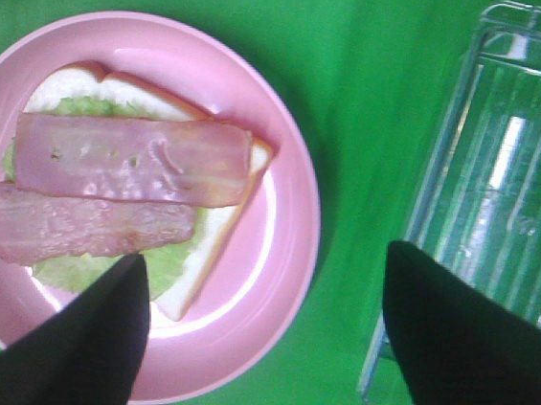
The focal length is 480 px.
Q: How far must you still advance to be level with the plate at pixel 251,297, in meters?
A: 0.125 meters.
